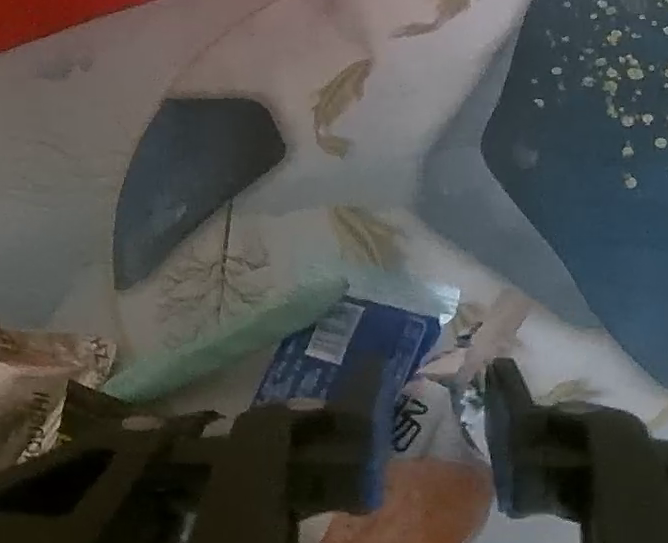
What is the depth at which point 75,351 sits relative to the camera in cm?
25.6

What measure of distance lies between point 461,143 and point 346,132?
4.4 centimetres

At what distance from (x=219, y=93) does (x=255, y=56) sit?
0.023m

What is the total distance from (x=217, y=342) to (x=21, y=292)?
109 mm

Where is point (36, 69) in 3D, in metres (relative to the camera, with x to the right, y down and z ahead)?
(-0.158, -0.100, 0.357)

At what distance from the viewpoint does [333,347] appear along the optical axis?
21.5cm

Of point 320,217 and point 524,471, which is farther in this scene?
point 320,217

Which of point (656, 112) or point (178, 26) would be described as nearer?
point (656, 112)

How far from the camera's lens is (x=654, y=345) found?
202 mm

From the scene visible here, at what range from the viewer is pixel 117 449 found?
0.089m

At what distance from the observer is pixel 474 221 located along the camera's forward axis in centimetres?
24.1

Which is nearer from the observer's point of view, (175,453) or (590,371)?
(175,453)

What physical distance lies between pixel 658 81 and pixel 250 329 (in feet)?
0.554

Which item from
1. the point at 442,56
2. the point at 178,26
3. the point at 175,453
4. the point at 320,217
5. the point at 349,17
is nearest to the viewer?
the point at 175,453

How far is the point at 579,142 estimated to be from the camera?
244mm

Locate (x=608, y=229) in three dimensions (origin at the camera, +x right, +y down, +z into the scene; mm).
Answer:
(87, -13, 226)

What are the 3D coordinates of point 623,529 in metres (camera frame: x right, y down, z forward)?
(0.027, 0.026, 0.065)

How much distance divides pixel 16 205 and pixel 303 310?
0.164 meters

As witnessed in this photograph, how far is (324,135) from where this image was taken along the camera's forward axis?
278 millimetres

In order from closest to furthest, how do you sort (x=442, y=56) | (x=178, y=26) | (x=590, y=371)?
1. (x=590, y=371)
2. (x=442, y=56)
3. (x=178, y=26)

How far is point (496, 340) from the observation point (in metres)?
0.218

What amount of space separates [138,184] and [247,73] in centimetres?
6.6

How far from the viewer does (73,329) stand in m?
0.265
